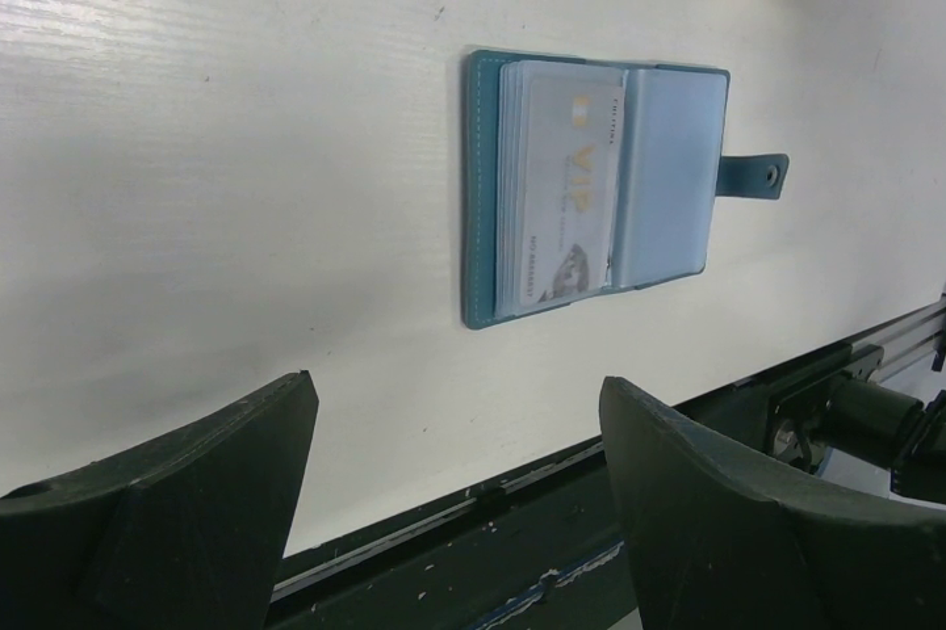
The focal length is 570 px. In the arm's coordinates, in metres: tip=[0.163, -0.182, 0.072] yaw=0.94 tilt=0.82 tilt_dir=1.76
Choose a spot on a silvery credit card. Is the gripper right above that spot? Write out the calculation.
Silvery credit card: pixel (572, 163)
Going straight down, the gripper lands at: (351, 317)
Error right in the image ≈ 0.091 m
Error up in the image ≈ 0.050 m
Image right, in the arm's axes = (cos(yaw), sin(yaw)) = (cos(0.94), sin(0.94)) = (0.590, 0.808)
Image up, in the arm's axes = (-sin(yaw), cos(yaw)) = (-0.808, 0.590)
Move = error right × image right + error up × image up = 0.091 × (0.590, 0.808) + 0.050 × (-0.808, 0.590) = (0.013, 0.103) m
Goal = tip + move = (0.163, -0.182) + (0.013, 0.103) = (0.176, -0.079) m
Distance to move = √(0.013² + 0.103²) = 0.104 m
Lined up (within 0.02 m)? 0.104 ≥ 0.02, so no
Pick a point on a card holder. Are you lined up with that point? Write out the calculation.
Card holder: pixel (675, 171)
Going straight down, the gripper lands at: (351, 317)
Error right in the image ≈ 0.162 m
Error up in the image ≈ 0.044 m
Image right, in the arm's axes = (cos(yaw), sin(yaw)) = (cos(0.94), sin(0.94)) = (0.590, 0.808)
Image up, in the arm's axes = (-sin(yaw), cos(yaw)) = (-0.808, 0.590)
Move = error right × image right + error up × image up = 0.162 × (0.590, 0.808) + 0.044 × (-0.808, 0.590) = (0.060, 0.157) m
Goal = tip + move = (0.163, -0.182) + (0.060, 0.157) = (0.223, -0.025) m
Distance to move = √(0.060² + 0.157²) = 0.168 m
Lined up (within 0.02 m)? 0.168 ≥ 0.02, so no
